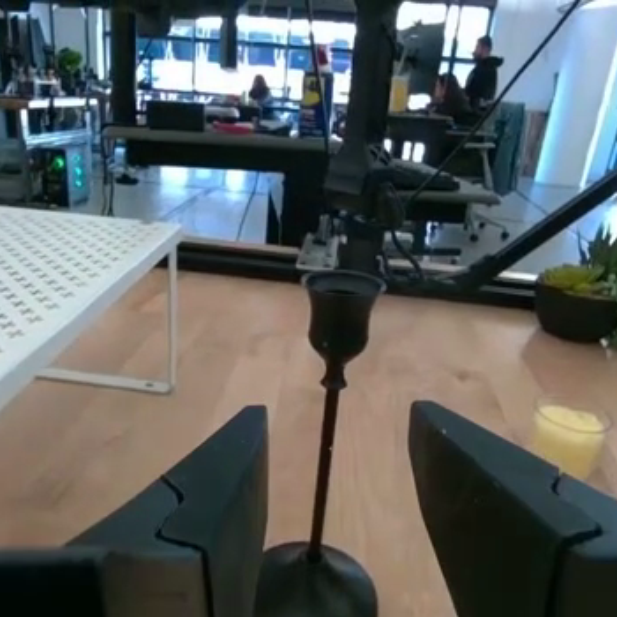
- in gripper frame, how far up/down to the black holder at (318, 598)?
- down by 6.3in
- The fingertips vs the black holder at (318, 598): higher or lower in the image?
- higher
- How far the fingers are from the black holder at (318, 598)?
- about 7.8in
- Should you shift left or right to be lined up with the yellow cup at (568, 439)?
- right
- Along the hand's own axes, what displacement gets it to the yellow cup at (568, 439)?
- right by 7.2in, down by 5.9in, forward by 9.4in
